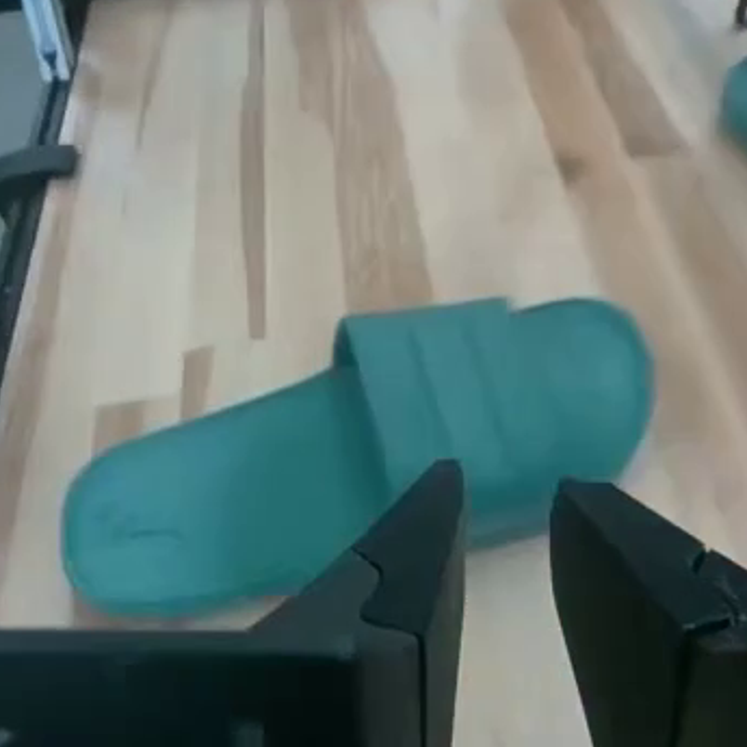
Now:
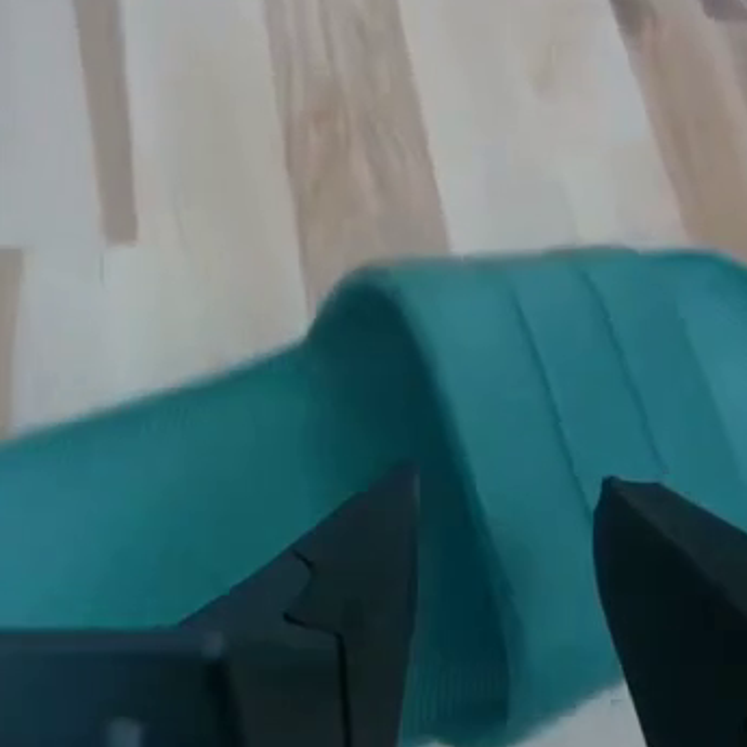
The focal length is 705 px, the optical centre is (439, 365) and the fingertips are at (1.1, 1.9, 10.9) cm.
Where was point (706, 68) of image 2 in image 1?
[625, 190]
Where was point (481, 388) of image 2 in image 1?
[387, 383]
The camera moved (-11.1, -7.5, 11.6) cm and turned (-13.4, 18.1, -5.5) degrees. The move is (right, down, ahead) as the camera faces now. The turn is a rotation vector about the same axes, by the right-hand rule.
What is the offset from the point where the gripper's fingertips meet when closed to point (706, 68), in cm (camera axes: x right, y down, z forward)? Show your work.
Match in image 1: (625, 190)
Lens distortion: small
With the camera's turn undone = (625, 190) rotated by (13.4, -18.1, 5.5) degrees = (428, 20)
Shift in x = 428 - 706 = -278 px
Pixels from centre = 428 - 439 = -11 px
Depth = (focal length * move right - pixels from centre * move ahead) / shift = (705 * (-11.1) - (-11) * 11.6) / (-278) = (-7825.5 - (-127.6)) / (-278) = -7697.9 / (-278) = 27.7 cm
Right of the camera ≈ 10.6 cm
Down from the camera ≈ -11.8 cm
Offset = (right, down, depth) - fingertips = (10.6, -11.8, 27.7) - (1.1, 1.9, 10.9) = (9.5, -13.7, 16.8) cm
If I closed now, would that point be between the fingertips? no
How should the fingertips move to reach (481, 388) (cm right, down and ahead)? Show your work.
Match in image 1: (387, 383)
Lens distortion: small
With the camera's turn undone = (387, 383) rotated by (13.4, -18.1, 5.5) degrees = (151, 192)
Shift in x = 151 - 481 = -330 px
Pixels from centre = 151 - 439 = -288 px
Depth = (focal length * move right - pixels from centre * move ahead) / shift = (705 * (-11.1) - (-288) * 11.6) / (-330) = (-7825.5 - (-3340.8)) / (-330) = -4484.7 / (-330) = 13.6 cm
Right of the camera = (x - centre x) * depth / focal length = (481 - 439) * 13.6 / 705 = 0.8 cm
Down from the camera = (y - centre y) * depth / focal length = (388 - 365) * 13.6 / 705 = 0.4 cm
Offset = (right, down, depth) - fingertips = (0.8, 0.4, 13.6) - (1.1, 1.9, 10.9) = (-0.3, -1.5, 2.7) cm
If I closed now, would that point be between the fingertips? no
